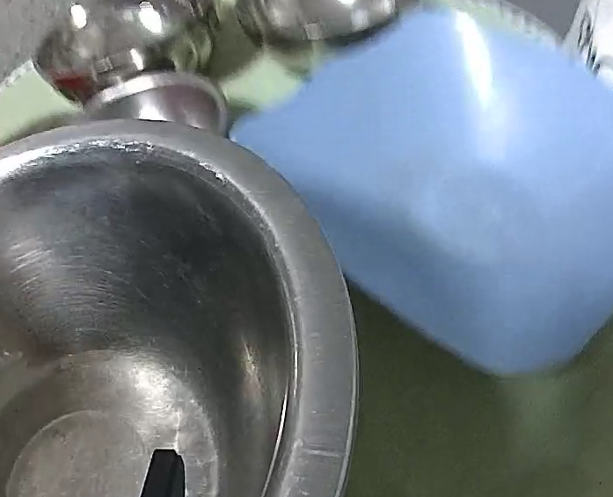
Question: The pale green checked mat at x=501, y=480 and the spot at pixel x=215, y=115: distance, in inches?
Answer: 8.0 inches

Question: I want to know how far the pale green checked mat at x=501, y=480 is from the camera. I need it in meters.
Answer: 0.165 meters

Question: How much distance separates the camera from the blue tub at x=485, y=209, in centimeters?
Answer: 22.8 centimeters

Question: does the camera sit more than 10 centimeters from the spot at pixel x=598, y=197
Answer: yes

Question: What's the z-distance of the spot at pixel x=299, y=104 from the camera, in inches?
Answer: 9.2 inches

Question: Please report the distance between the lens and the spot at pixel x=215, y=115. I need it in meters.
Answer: 0.258 meters

